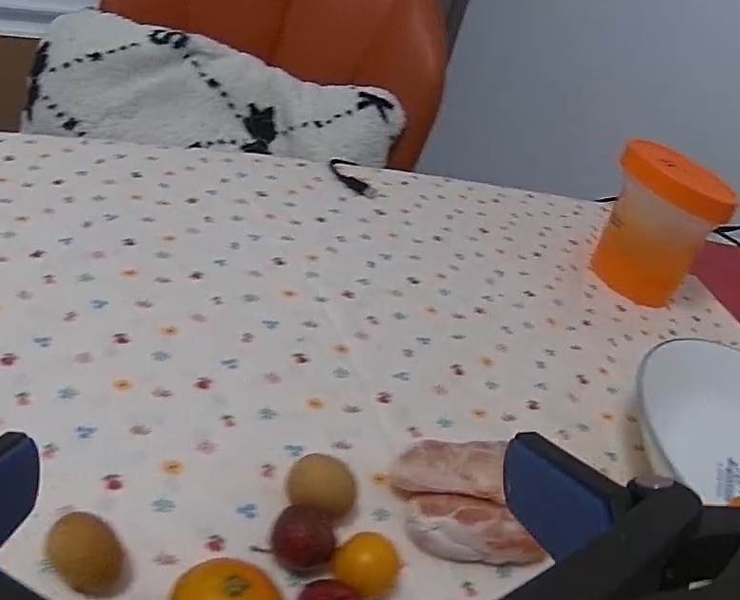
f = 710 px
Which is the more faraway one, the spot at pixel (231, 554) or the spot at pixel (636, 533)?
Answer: the spot at pixel (231, 554)
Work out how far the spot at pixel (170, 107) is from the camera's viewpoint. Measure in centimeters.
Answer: 78.2 cm
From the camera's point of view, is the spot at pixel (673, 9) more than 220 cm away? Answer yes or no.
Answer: no
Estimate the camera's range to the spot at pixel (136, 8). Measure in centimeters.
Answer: 81.2 cm
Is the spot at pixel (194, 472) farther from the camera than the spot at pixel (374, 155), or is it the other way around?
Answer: the spot at pixel (374, 155)
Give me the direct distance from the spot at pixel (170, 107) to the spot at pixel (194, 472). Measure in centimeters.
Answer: 61.7 cm
